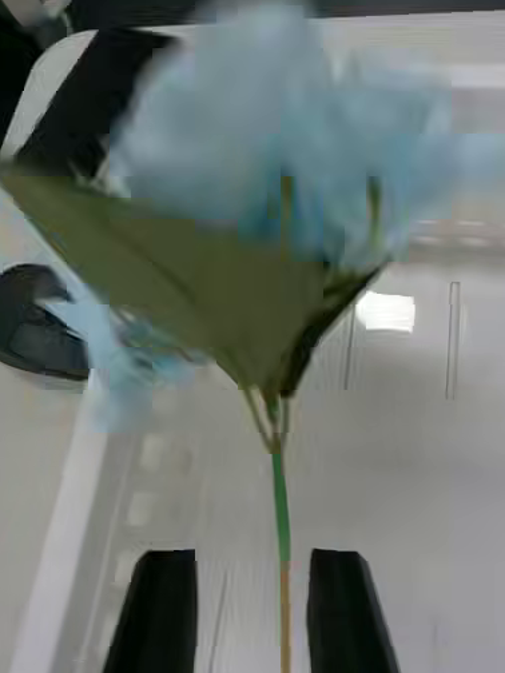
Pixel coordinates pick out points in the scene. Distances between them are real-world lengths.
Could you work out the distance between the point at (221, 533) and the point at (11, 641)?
I get 13.3 centimeters.

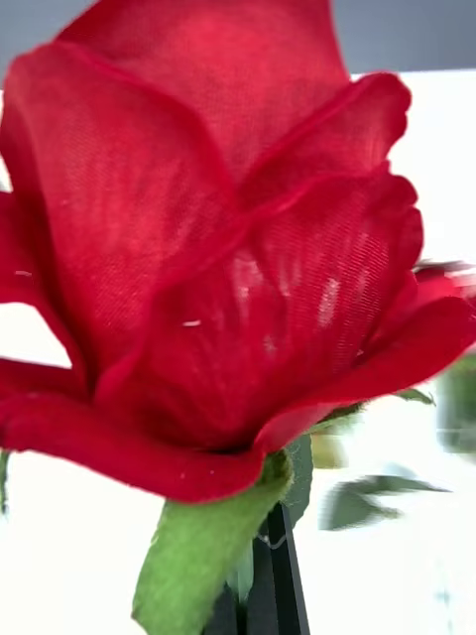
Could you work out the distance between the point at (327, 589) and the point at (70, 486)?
I get 20.2 centimeters.

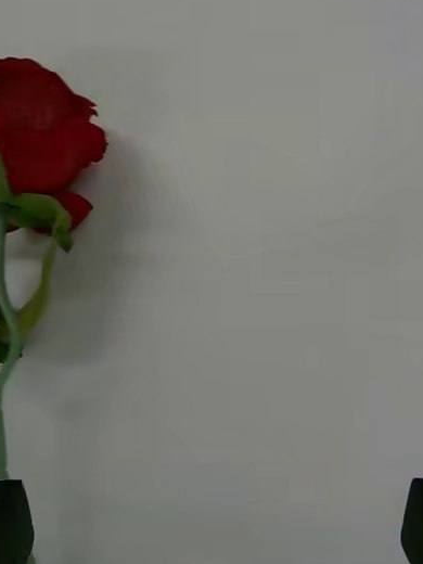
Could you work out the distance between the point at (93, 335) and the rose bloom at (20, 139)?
I get 10.4 centimeters.

